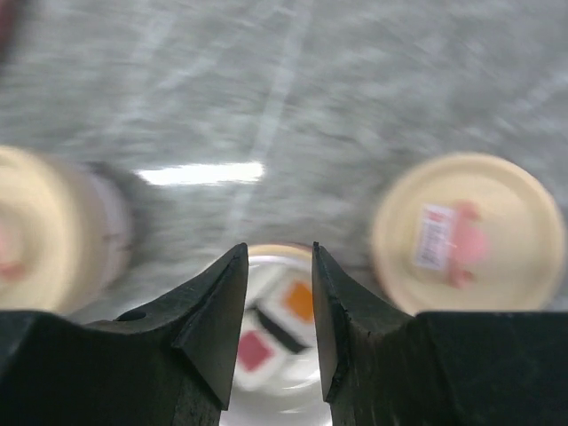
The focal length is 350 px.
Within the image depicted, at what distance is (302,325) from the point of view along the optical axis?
21.5 centimetres

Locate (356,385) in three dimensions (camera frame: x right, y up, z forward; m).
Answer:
(0.011, -0.029, 0.058)

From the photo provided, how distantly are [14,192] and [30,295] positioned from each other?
6.4 centimetres

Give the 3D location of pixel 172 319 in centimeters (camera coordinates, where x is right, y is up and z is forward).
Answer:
(-2.5, -2.3, 7.2)

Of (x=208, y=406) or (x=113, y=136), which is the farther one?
(x=113, y=136)

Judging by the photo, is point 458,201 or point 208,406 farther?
point 458,201

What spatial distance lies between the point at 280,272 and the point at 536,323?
0.182 m

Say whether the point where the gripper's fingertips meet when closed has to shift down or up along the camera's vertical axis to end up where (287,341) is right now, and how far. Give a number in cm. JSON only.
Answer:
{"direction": "down", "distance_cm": 6.3}

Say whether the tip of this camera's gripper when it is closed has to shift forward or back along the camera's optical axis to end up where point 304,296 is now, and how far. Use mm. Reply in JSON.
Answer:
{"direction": "forward", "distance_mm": 64}

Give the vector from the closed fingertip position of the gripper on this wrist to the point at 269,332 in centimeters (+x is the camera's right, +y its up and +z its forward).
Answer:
(-0.8, -5.7, 6.7)

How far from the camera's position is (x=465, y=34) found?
23.9cm

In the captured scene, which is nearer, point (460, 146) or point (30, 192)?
point (30, 192)

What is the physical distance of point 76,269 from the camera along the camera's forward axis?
0.202m

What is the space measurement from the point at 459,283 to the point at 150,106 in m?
0.252

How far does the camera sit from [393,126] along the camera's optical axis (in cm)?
24.4

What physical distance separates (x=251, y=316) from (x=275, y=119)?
13.7 centimetres

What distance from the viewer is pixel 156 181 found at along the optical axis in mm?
263

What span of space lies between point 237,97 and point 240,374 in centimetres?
19.1

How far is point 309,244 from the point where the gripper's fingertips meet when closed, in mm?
103

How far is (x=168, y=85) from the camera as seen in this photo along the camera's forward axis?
0.262 metres

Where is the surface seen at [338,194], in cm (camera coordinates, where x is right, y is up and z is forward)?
(3.4, 1.2, 24.8)

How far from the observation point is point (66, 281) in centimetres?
20.4

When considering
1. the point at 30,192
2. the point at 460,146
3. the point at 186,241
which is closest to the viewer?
the point at 30,192

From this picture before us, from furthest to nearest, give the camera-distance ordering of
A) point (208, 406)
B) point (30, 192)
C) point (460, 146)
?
1. point (460, 146)
2. point (30, 192)
3. point (208, 406)

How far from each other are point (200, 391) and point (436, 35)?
0.855 feet

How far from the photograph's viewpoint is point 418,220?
0.225 meters

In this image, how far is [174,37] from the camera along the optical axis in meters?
0.261
